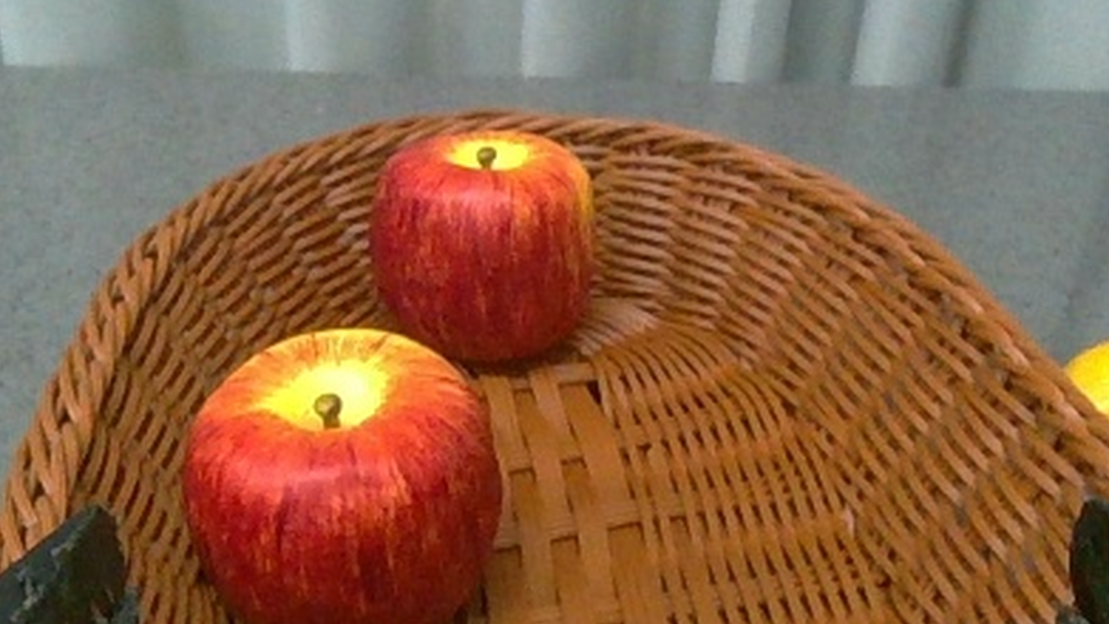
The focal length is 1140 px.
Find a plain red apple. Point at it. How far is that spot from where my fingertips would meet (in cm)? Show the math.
Where the fingertips would meet: at (575, 521), depth ~ 10.2 cm
Plain red apple: at (341, 477), depth ~ 23.3 cm
Forward = object depth - fingertip depth = 23.3 - 10.2 = 13.1 cm
Right of the fingertips ~ -3.7 cm
Down from the fingertips ~ 1.9 cm
Straight-line distance = sqrt(forward**2 + right**2 + down**2) = sqrt(13.1**2 + (-3.7)**2 + 1.9**2) = 13.7 cm
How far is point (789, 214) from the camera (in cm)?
36.2
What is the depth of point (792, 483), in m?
0.314
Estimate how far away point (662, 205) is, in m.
0.388
